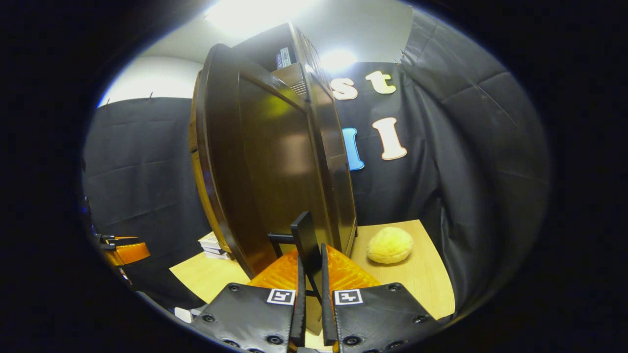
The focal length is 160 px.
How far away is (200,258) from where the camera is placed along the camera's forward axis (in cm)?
61.8

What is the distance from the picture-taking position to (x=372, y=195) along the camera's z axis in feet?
3.313

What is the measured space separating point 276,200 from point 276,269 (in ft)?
0.280

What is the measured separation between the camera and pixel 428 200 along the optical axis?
87.5cm

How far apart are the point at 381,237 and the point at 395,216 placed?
0.607 m

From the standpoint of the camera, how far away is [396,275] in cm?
39.0

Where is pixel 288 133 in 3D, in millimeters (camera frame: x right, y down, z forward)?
(-38, -75, 212)

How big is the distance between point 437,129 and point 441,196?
0.490 metres

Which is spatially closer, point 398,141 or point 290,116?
point 290,116

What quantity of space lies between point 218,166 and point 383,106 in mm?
1167

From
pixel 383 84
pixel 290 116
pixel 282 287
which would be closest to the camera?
pixel 282 287

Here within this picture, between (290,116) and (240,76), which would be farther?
(290,116)

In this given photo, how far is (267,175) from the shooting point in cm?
15.2

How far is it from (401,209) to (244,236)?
3.705 feet

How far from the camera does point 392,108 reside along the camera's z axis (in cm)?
92.6

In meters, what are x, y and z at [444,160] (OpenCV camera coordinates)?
(0.771, -0.138, 0.700)

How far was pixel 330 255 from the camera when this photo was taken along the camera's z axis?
120 mm

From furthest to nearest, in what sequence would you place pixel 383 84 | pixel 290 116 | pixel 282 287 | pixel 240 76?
pixel 383 84 > pixel 290 116 > pixel 240 76 > pixel 282 287

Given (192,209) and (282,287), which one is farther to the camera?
(192,209)

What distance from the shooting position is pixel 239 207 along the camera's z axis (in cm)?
10.9

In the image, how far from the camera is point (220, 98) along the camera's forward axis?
0.296 ft

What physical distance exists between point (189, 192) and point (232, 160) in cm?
137.4

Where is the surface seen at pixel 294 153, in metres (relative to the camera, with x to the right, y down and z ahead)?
(-0.030, -0.045, 0.227)
